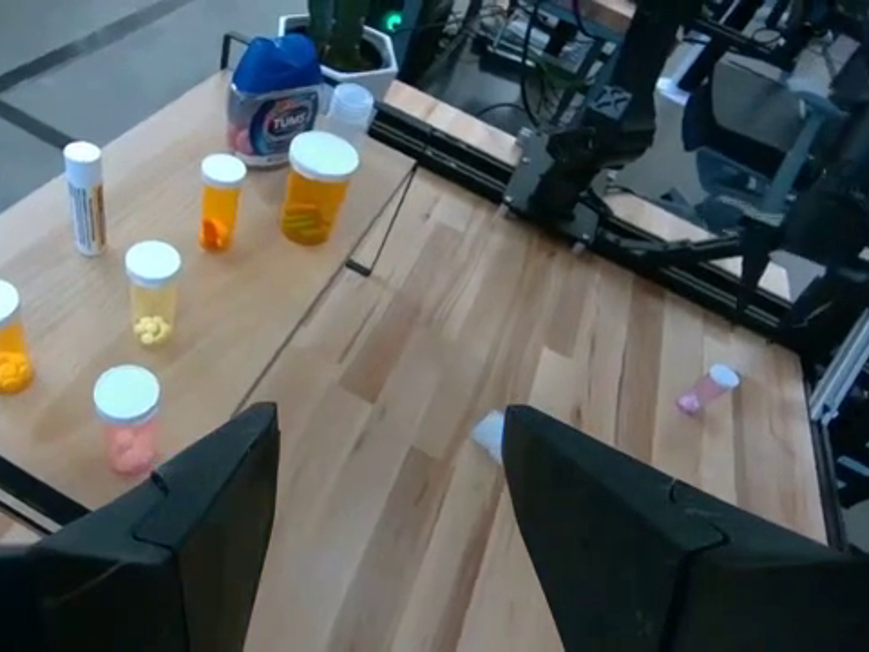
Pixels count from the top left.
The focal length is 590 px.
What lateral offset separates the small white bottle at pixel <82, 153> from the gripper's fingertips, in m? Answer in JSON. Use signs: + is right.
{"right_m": -0.157}

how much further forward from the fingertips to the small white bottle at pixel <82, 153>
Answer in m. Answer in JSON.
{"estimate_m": 0.235}

